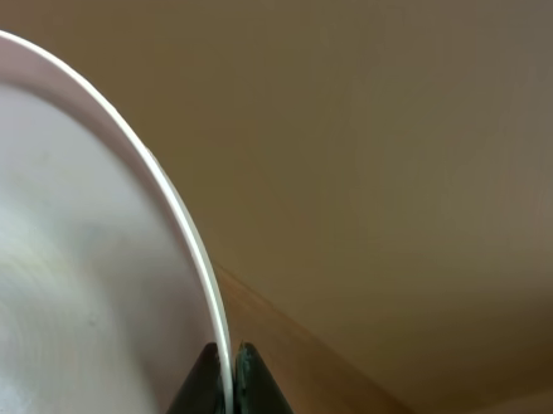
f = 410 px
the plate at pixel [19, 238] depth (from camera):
11.6 centimetres
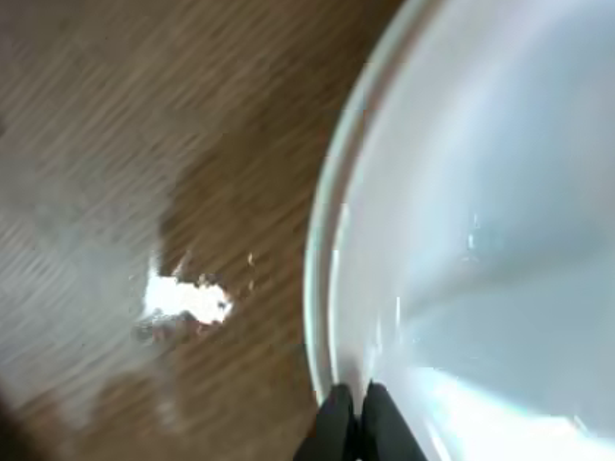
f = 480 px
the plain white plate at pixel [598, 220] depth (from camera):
9.4 centimetres
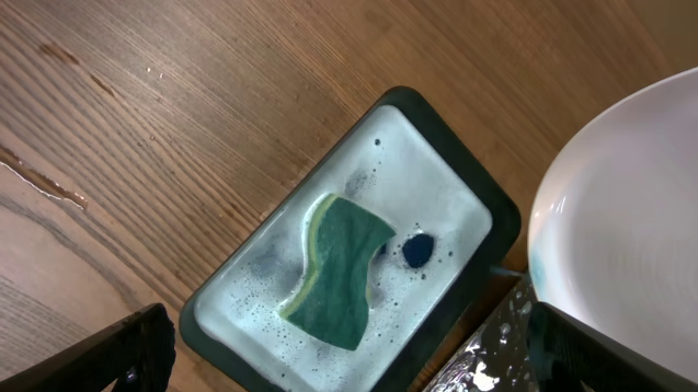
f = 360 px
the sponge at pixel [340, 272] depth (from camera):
28.9 centimetres
